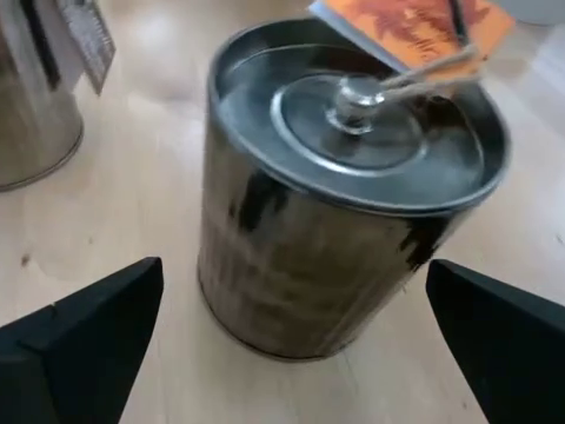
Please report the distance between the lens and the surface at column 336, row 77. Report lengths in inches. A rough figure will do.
~4 inches
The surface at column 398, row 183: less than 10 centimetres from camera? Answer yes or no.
yes
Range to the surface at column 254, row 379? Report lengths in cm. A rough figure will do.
~13 centimetres
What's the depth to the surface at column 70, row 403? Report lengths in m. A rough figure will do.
~0.06 metres
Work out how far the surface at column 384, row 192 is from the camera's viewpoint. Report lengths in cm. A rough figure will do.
~8 centimetres
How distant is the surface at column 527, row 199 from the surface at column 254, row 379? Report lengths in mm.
~188 millimetres
